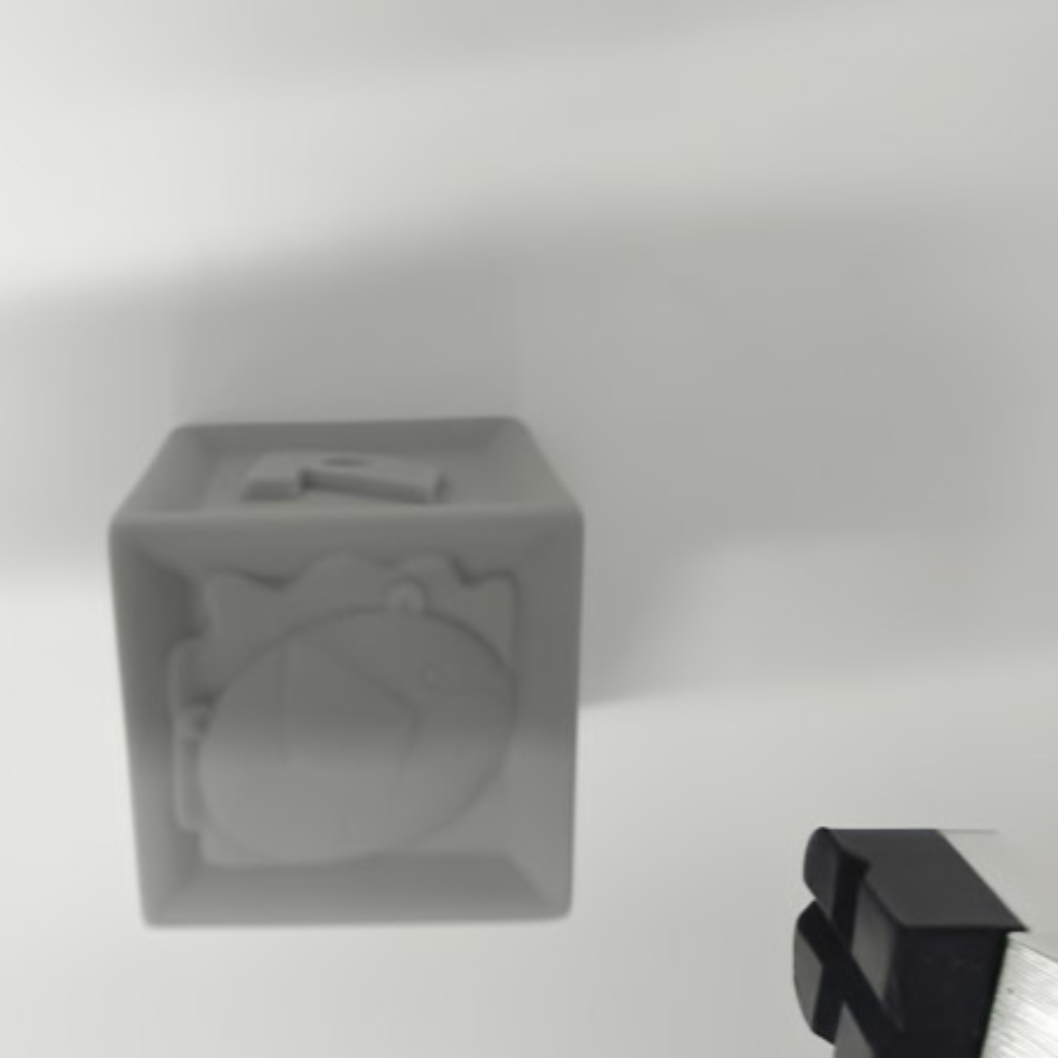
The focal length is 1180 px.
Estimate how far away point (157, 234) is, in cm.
17.7
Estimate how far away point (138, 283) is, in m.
0.18
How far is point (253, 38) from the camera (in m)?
0.17
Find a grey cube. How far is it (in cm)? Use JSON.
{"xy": [351, 596], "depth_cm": 13.8}
